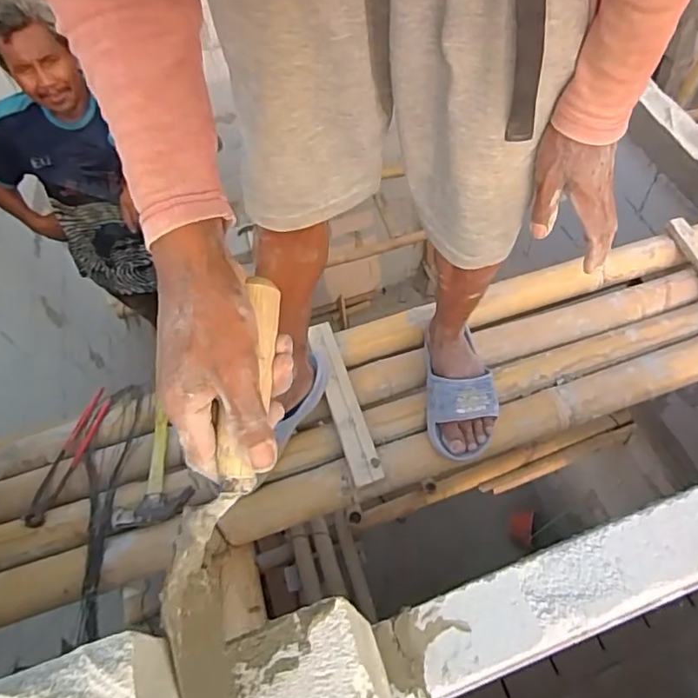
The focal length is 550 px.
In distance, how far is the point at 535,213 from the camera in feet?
1.701

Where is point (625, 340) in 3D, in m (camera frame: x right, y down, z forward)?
(0.505, -0.017, 0.965)

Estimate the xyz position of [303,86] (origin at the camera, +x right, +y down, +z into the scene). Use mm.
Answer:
(-39, -239, 493)

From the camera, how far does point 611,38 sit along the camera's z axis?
1.267 ft

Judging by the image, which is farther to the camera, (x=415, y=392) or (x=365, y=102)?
(x=415, y=392)

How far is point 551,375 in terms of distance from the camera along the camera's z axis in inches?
37.35

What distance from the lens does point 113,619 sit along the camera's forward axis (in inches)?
33.10

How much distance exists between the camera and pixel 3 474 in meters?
0.994

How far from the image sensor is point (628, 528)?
0.568 m

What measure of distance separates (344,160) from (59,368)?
5.998 ft

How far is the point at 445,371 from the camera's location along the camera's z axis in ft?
2.933

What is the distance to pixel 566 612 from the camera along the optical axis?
0.544 meters

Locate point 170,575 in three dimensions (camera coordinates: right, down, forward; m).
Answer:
(-0.096, 0.123, 0.328)

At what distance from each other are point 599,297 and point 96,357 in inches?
81.09

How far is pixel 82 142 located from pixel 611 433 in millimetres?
2076

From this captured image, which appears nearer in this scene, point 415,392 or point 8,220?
point 415,392

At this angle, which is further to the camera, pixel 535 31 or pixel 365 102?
pixel 365 102

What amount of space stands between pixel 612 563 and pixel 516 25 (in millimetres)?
507

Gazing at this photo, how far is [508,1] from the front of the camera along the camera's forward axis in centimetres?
39.2

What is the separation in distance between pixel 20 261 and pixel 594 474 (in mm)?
2454

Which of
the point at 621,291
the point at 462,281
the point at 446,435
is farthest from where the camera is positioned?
the point at 621,291

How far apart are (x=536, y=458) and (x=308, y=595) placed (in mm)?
1004

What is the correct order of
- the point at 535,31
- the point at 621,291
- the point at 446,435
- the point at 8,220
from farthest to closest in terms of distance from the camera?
the point at 8,220
the point at 621,291
the point at 446,435
the point at 535,31
